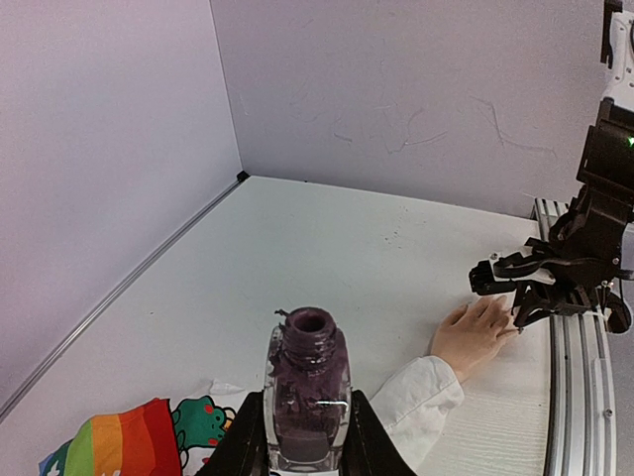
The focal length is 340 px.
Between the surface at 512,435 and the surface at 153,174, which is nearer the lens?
surface at 512,435
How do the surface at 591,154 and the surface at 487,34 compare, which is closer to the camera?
surface at 591,154
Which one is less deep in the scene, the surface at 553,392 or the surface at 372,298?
surface at 553,392
